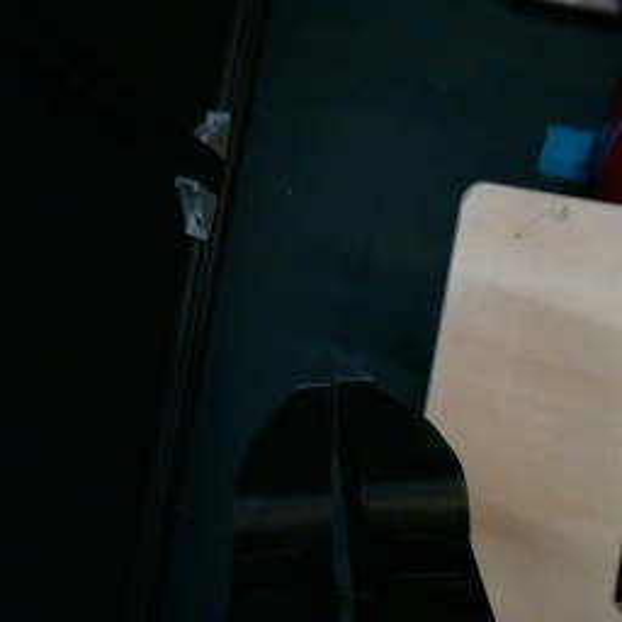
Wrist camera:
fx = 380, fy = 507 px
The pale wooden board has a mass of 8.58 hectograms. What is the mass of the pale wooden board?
The pale wooden board has a mass of 8.58 hectograms.

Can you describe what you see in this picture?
A black gripper points over a dark surface, with a pale wooden board with rounded corners on the right, a bit of blue and red near the right edge, and pieces of shiny tape along a dark edge on the left.

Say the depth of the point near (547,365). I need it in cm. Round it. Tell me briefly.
It's about 17 cm away.

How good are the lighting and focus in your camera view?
The view is dim and slightly blurry, with much of the left side almost black.

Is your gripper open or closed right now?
It looks closed, with the two black fingers nearly touching.

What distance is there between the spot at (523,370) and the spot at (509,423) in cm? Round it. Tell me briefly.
About 2 cm apart.

